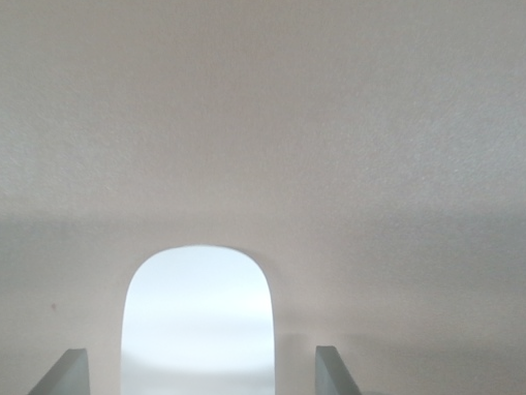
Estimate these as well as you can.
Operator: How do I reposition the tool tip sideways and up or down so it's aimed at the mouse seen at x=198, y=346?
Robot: Left by 0.1 cm; up by 1.0 cm.
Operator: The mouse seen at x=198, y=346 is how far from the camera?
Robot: 15.1 cm.
